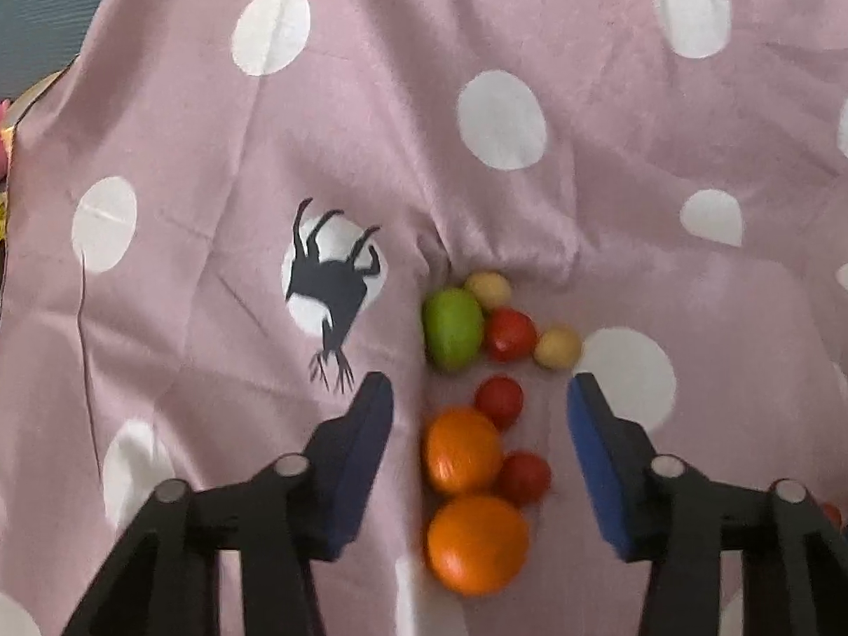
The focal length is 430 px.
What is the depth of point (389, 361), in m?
0.199
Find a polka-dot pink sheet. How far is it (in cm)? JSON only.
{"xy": [638, 68], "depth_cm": 26.0}
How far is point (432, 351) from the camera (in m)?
0.224
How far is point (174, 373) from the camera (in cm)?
20.3
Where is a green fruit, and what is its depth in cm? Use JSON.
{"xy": [451, 314], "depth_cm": 22.5}
